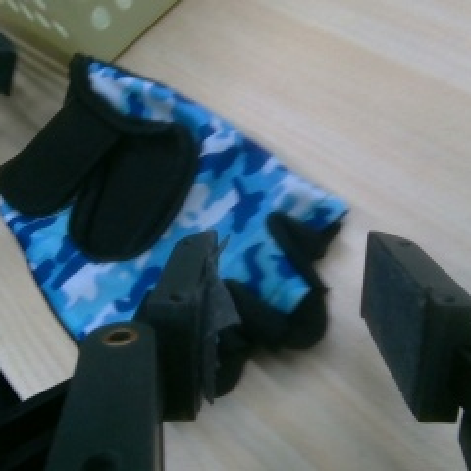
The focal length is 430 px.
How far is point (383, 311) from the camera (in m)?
0.09
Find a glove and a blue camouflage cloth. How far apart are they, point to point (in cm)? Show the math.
Glove: at (138, 173), depth ≈ 14.1 cm
Blue camouflage cloth: at (246, 187), depth ≈ 14.0 cm
Offset across the image ≈ 3.6 cm
Depth offset = 14.1 - 14.0 = 0.1 cm
Distance = sqrt(offset across the image^2 + depth offset^2) = sqrt(3.6^2 + 0.1^2) = 3.6 cm
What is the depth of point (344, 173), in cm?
15.6
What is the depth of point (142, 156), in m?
0.14
